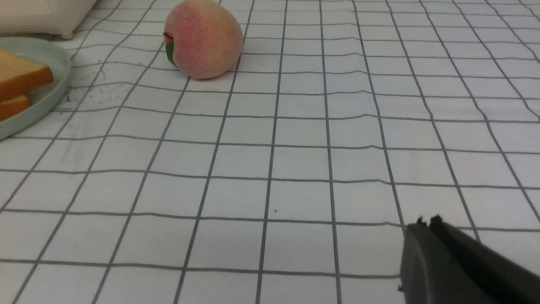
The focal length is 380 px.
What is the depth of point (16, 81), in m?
0.341
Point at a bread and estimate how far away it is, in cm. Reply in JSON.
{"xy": [14, 106], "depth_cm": 33.9}
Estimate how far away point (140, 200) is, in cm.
28.4
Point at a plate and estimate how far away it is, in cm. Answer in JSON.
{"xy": [40, 51], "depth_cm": 43.2}
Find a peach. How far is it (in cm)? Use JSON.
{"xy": [203, 35], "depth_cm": 35.9}
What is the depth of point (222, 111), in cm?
36.5
